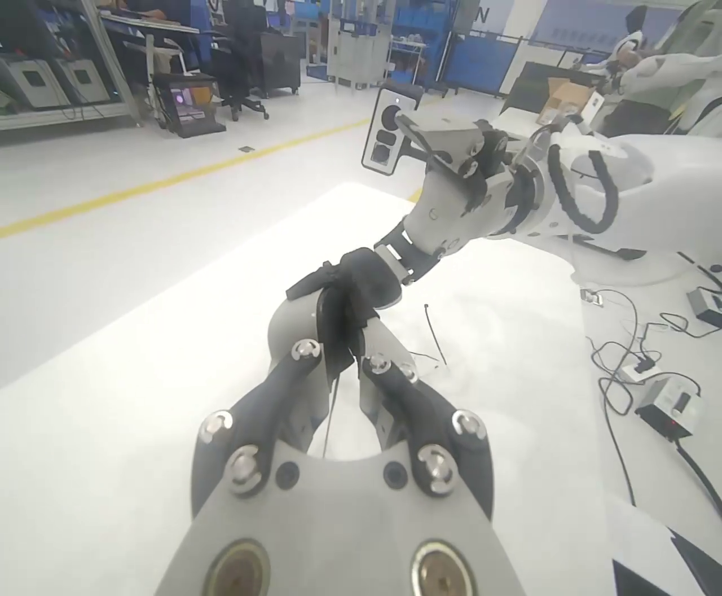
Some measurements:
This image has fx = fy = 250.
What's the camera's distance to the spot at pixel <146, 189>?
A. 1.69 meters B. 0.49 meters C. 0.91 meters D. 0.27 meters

A. 1.69 meters

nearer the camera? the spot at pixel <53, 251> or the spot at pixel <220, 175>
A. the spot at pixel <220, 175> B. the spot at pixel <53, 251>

B. the spot at pixel <53, 251>

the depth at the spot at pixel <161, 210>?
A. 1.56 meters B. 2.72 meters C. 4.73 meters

A. 1.56 meters

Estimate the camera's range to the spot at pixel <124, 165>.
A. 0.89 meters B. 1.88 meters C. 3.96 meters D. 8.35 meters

B. 1.88 meters

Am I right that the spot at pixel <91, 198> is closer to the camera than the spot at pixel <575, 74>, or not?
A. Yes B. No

A. Yes

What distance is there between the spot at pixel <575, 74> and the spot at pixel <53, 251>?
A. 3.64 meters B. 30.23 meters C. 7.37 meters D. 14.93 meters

A. 3.64 meters

